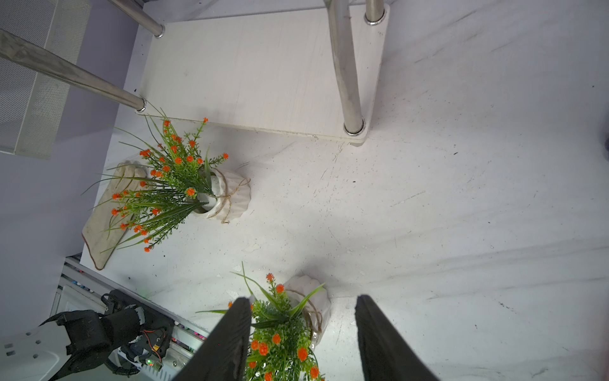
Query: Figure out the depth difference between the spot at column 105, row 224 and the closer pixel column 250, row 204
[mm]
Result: 108
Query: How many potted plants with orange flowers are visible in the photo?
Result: There are two potted plants with orange flowers.
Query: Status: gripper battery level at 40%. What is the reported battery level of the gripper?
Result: The reported battery level of the gripper is 40%.
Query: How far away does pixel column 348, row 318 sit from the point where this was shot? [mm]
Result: 341
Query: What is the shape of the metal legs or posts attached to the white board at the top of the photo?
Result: The metal posts are cylindrical.
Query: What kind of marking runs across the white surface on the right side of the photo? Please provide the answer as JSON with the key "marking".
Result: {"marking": "grey marble-like veining"}
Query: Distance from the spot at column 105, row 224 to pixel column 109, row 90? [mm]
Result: 313
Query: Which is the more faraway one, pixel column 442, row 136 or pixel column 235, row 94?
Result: pixel column 235, row 94
